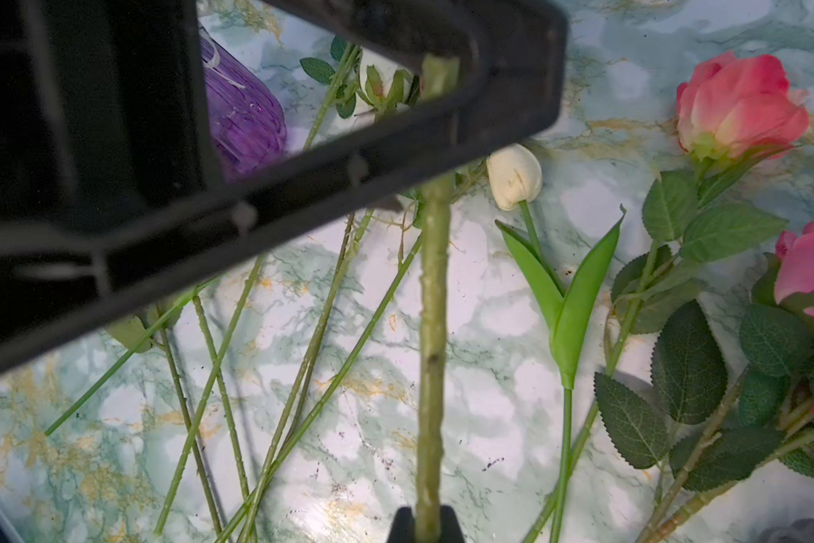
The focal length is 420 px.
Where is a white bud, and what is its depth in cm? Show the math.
Location: (515, 175)
Endpoints: (490, 187), (539, 164)
Size in pixels = √((539 − 490)² + (187 − 164)²) = 54 px
True size ≈ 3.7 cm
Depth = focal length × true size / size in pixels = 420 × 3.7 / 54 = 28.8 cm
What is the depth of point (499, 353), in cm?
29.3
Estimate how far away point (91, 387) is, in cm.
37.1
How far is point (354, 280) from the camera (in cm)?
33.2
